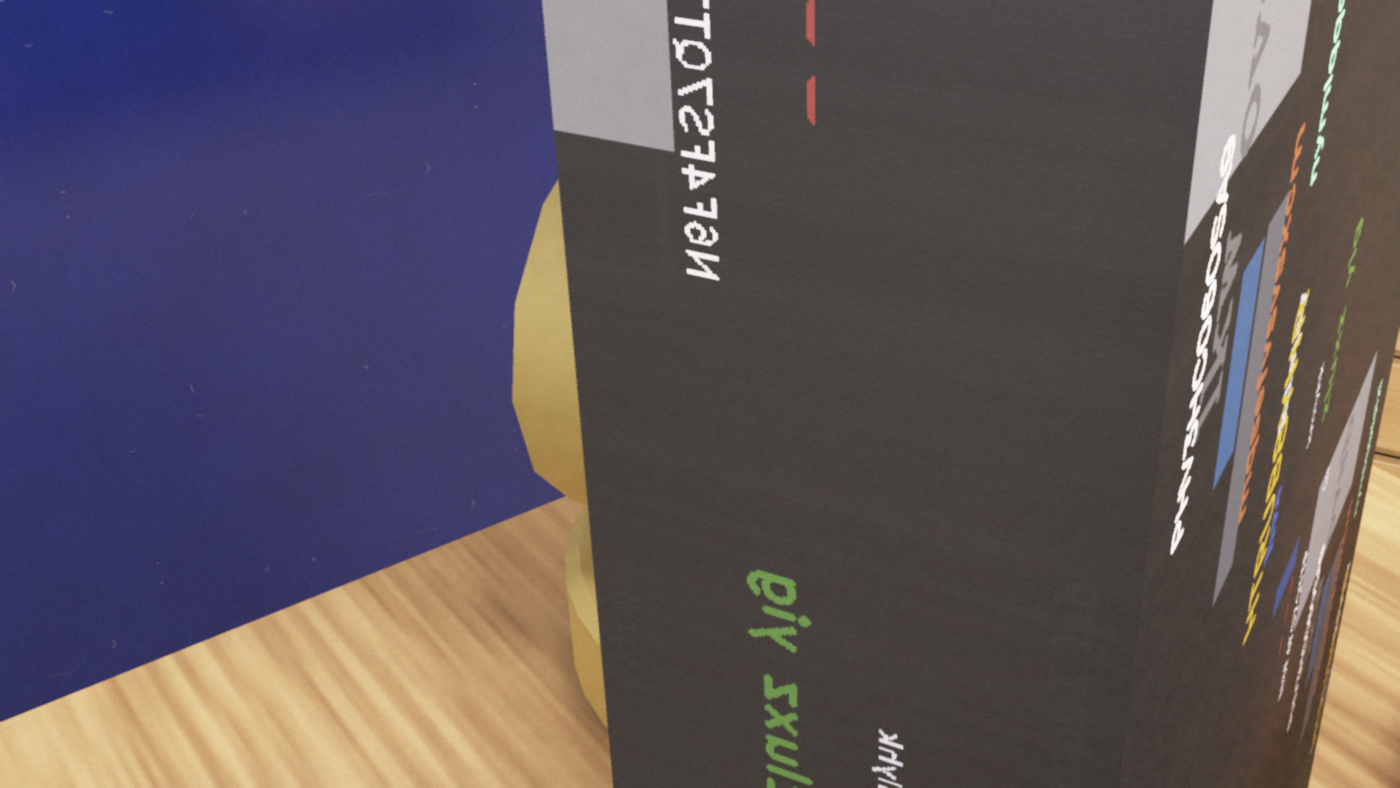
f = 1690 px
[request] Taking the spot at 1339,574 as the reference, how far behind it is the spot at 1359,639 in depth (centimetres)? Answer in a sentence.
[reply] The spot at 1359,639 sits 13.7 centimeters further back.
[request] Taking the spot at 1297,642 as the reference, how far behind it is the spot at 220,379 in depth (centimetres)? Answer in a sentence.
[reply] The spot at 220,379 sits 42.8 centimeters further back.
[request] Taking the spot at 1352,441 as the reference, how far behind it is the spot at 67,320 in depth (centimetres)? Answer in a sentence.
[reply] The spot at 67,320 sits 37.4 centimeters further back.
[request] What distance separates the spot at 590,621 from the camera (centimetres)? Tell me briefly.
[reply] Roughly 42.2 centimeters from the viewpoint.
